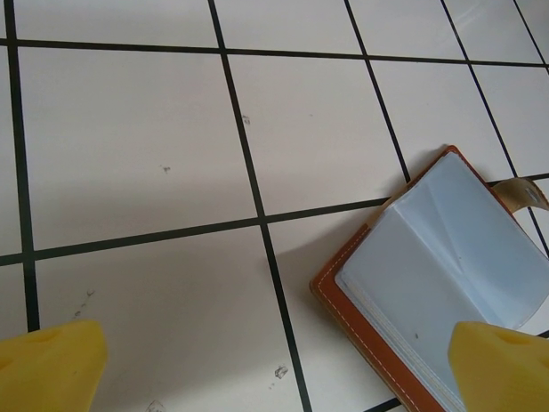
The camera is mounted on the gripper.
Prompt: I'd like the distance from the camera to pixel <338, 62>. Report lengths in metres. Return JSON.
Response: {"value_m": 0.227}

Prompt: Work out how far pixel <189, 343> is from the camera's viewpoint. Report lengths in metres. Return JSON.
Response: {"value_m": 0.146}

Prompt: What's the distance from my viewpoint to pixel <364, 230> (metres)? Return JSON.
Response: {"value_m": 0.185}

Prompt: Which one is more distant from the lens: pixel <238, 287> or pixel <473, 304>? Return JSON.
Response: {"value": "pixel <473, 304>"}

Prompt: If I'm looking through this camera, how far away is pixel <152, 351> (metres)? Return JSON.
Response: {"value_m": 0.141}

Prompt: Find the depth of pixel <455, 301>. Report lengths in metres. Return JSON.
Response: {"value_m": 0.188}

